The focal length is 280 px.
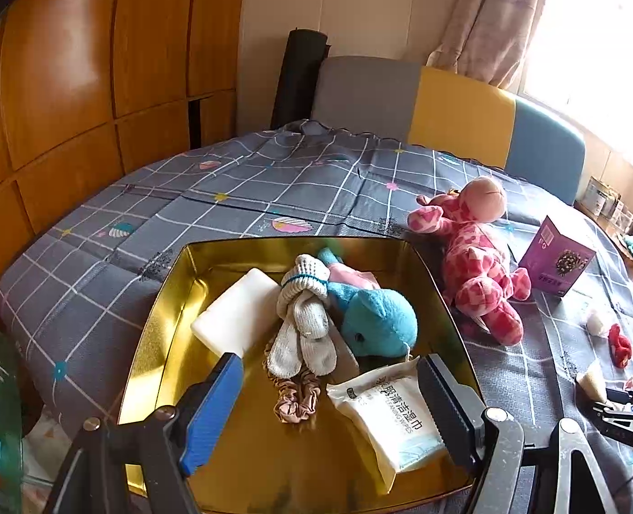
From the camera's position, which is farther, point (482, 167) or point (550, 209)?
point (482, 167)

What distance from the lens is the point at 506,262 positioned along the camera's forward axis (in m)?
0.284

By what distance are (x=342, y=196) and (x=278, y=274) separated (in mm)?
248

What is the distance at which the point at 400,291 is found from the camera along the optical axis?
32.5cm

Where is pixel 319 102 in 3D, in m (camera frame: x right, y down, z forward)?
(0.007, -0.591, 0.948)

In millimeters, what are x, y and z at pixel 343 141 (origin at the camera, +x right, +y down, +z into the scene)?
(82, -369, 831)

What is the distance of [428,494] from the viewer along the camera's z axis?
0.145 m

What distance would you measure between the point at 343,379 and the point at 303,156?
0.638 metres

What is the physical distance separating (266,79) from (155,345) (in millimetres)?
1352

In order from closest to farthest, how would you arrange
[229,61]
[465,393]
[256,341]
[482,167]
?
1. [465,393]
2. [256,341]
3. [482,167]
4. [229,61]

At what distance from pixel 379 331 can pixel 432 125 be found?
897 millimetres

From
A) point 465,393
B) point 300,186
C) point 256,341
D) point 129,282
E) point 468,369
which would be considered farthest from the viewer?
point 300,186

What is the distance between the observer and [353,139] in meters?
0.845

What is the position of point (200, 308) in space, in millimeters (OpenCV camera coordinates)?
(-135, 58, 299)

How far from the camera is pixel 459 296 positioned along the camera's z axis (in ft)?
0.833

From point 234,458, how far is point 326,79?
1.124m

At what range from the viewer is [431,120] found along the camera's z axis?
84.3 cm

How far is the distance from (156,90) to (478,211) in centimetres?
104.7

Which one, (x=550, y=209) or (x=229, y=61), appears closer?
(x=550, y=209)

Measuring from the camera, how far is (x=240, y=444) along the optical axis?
182mm

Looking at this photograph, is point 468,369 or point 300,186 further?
point 300,186

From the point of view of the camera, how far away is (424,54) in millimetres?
894

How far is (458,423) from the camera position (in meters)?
0.067
